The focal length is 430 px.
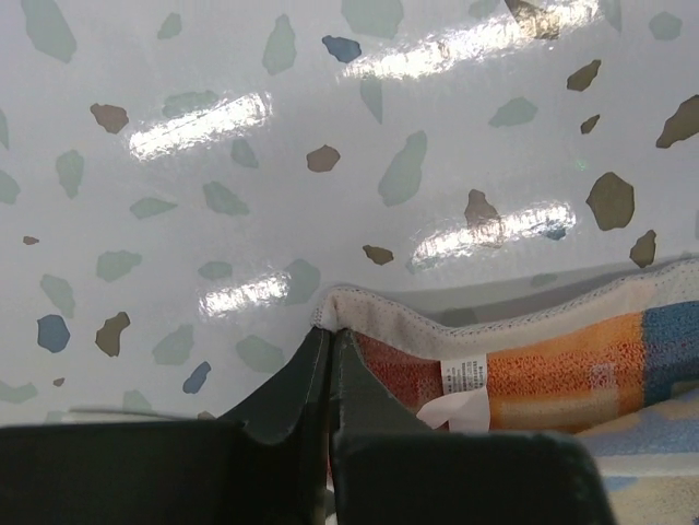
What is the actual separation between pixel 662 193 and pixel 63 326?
0.682ft

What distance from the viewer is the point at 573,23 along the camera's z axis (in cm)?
11.7

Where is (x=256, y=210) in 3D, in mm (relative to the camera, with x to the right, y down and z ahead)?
(-32, -18, 136)

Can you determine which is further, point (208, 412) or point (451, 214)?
point (208, 412)

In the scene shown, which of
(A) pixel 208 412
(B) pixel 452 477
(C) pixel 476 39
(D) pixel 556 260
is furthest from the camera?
(A) pixel 208 412

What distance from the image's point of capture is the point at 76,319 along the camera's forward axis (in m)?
0.15

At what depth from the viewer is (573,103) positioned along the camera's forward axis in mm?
124

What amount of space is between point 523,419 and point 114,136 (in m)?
0.17

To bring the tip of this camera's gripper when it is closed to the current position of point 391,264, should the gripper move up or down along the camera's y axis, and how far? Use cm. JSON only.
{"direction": "up", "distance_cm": 2.5}

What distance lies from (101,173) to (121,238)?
22mm

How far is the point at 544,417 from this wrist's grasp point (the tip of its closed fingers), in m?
0.08

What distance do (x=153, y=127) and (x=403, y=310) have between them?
97 mm

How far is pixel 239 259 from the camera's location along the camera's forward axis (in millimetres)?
142

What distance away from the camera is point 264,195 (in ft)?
0.44

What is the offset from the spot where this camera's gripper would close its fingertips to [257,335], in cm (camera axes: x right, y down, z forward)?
(-2.7, 0.0, 0.4)

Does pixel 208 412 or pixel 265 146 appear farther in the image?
pixel 208 412

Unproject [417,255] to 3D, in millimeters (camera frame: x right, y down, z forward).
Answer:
(20, -4, 141)

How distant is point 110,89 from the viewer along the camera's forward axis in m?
0.12

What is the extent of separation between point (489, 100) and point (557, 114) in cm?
2.1

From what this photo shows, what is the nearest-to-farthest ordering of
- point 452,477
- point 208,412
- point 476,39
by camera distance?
point 452,477, point 476,39, point 208,412

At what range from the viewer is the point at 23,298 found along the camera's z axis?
0.15 meters

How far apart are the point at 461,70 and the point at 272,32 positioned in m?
0.06

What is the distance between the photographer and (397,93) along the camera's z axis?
12.4 centimetres

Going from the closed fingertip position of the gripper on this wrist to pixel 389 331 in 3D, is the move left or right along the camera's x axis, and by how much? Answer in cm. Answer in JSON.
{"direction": "right", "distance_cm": 1.9}

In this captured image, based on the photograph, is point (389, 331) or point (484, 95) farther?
point (389, 331)

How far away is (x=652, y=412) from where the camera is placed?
0.454 feet

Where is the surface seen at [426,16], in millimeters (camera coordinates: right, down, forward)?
(19, -69, 117)
